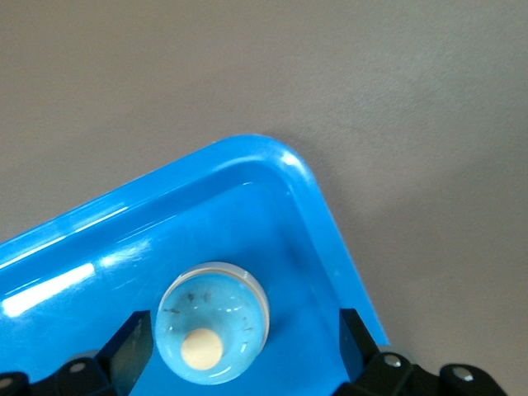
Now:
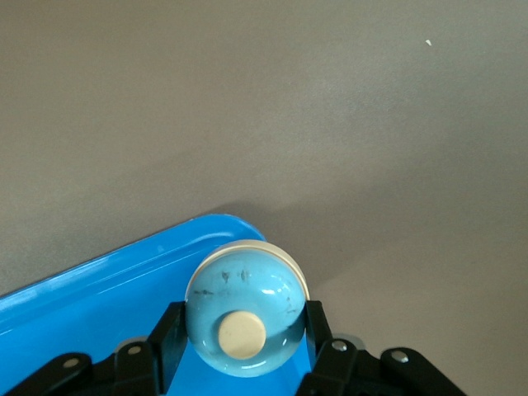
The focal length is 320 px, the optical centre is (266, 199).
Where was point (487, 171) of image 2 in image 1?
out of view
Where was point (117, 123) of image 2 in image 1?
[149, 40]
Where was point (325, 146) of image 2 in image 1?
[394, 55]
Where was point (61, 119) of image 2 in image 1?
[89, 38]
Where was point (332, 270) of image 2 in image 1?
[407, 209]
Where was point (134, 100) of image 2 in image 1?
[167, 12]
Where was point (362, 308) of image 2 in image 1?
[448, 258]
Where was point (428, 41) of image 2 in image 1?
out of view
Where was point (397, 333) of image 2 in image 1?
[496, 292]
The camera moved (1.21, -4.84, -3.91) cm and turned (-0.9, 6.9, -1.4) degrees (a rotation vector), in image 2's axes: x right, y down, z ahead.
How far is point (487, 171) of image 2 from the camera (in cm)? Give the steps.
Same point in image 1: out of view, so can't triangulate
Depth ≈ 25.0 cm
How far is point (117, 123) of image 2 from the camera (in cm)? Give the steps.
Same point in image 1: (149, 40)
Lens distortion: small
Corrected for the turn = (149, 40) rotated by (0.9, -6.9, 1.4) degrees = (106, 21)
Disparity in y = 21 − 123 = -102 px
Pixels from centre = 21 − 199 = -178 px
Depth = (focal length × move down − pixels from centre × move ahead) / disparity = (320 × (-4.84) − (-178) × (-3.91)) / (-102) = (-1548.8 − 695.98) / (-102) = -2244.78 / (-102) = 22.0 cm
